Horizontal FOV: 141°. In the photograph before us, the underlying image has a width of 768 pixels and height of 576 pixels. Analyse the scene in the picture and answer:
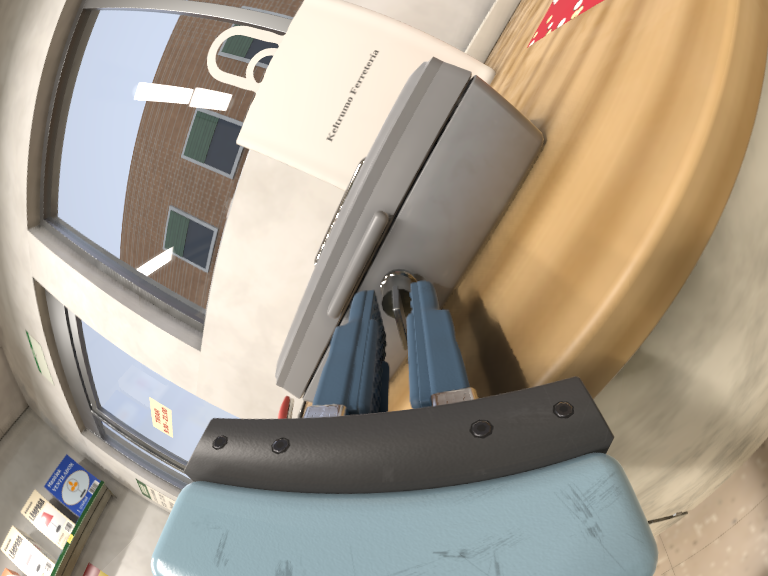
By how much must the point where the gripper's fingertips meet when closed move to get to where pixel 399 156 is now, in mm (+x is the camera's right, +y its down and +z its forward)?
(1, -78, -5)

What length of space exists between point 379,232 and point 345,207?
26mm

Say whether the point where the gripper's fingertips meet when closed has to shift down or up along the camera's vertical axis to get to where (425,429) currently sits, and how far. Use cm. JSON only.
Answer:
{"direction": "down", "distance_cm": 1.8}

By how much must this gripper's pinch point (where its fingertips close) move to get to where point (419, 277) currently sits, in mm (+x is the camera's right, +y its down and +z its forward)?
(14, -17, 26)

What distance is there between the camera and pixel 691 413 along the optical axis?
0.133m

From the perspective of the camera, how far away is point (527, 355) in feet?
0.321

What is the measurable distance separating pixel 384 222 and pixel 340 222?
1.08 inches

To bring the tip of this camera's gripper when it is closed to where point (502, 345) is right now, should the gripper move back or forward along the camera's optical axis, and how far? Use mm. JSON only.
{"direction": "back", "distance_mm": 38}

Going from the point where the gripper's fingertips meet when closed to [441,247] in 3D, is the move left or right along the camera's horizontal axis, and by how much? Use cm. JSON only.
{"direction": "right", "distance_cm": 2.5}

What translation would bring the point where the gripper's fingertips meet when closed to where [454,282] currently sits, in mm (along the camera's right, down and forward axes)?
(35, -15, 29)

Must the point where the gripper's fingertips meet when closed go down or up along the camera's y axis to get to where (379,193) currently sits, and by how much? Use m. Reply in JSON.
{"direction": "up", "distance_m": 0.060}

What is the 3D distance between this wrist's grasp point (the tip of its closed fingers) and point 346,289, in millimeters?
36

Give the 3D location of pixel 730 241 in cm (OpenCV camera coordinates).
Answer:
(16.6, -2.2, 8.1)

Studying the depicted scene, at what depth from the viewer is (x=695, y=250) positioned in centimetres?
6.2

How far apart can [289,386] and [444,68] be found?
23.0 cm

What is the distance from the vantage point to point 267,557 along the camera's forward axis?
0.118 feet

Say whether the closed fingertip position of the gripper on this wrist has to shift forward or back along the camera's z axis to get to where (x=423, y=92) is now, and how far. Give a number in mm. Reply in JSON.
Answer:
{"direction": "back", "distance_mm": 20}

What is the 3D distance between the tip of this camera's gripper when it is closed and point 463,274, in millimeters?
53

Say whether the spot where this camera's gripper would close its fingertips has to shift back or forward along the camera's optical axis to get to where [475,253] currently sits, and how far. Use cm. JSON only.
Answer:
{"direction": "forward", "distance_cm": 2.1}

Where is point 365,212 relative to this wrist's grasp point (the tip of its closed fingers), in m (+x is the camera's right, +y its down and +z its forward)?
(-0.017, -0.051, 0.009)
